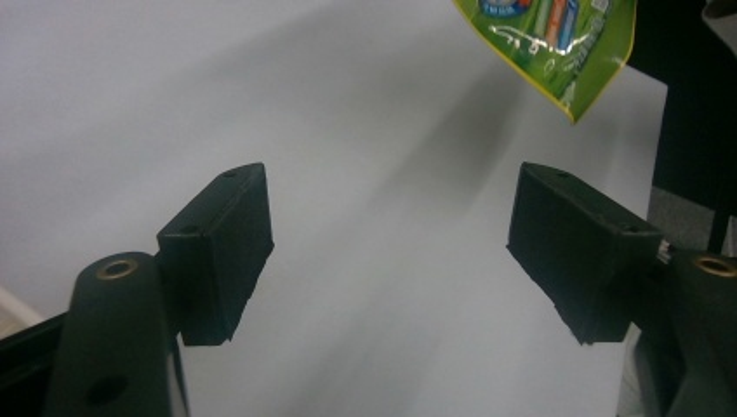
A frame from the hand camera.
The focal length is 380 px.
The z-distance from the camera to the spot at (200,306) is 7.8 cm.
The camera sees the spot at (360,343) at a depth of 16.7 cm.
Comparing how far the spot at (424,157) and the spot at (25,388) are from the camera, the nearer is the spot at (25,388).
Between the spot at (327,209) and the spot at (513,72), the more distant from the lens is the spot at (513,72).
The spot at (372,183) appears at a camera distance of 22.8 cm.
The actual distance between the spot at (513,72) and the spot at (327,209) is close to 24.4 cm.
